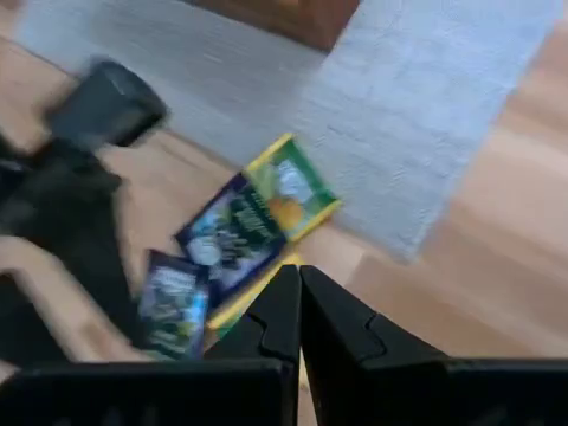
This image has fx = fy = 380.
**The point at (186, 251) or the point at (437, 141): which one is farther away from the camera? Answer in JSON.**
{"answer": "point at (186, 251)"}

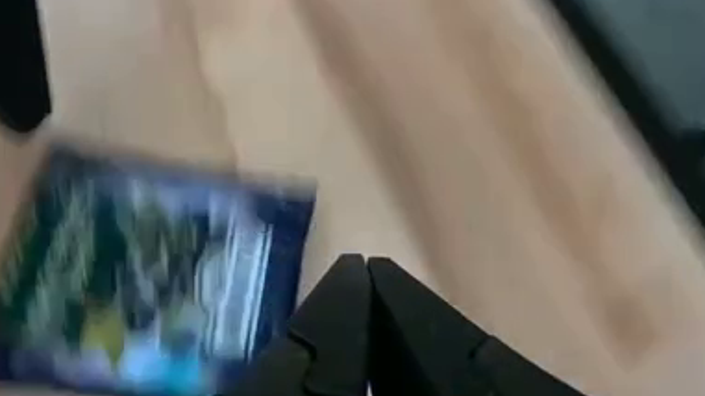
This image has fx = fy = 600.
**The point at (630, 189) or the point at (204, 167): which one is farther away from the camera? Answer in JSON.**
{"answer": "point at (630, 189)"}

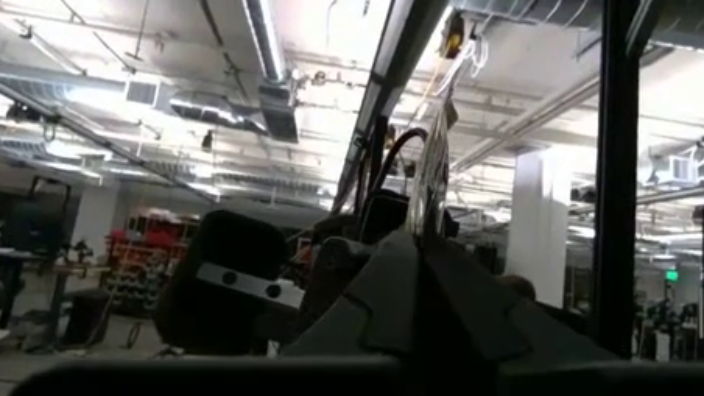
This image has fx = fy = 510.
**The point at (123, 19) or the point at (519, 2): which one is farther away from the camera? Answer in JSON.**
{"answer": "point at (123, 19)"}

